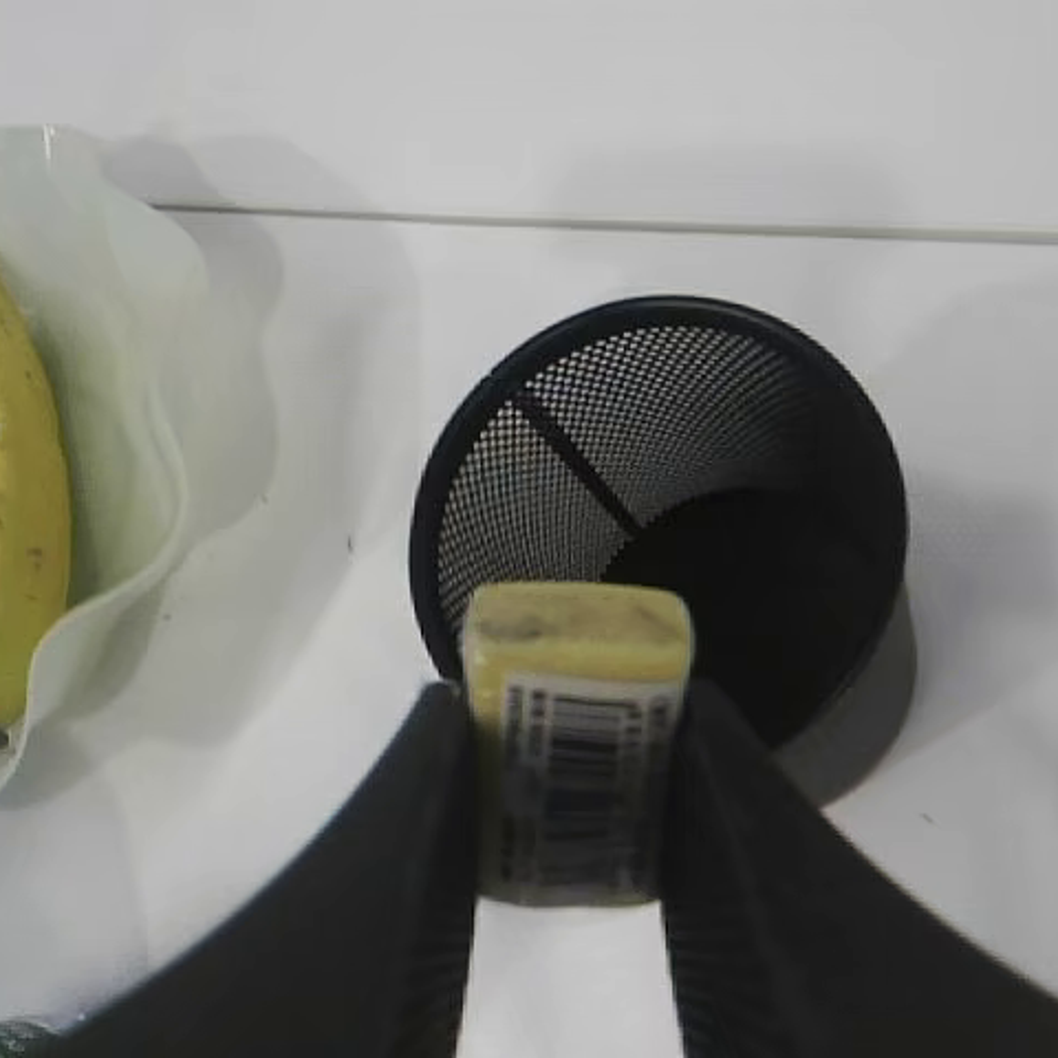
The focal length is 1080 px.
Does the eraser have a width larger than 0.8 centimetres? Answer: yes
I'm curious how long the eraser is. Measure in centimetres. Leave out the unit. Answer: 3.3
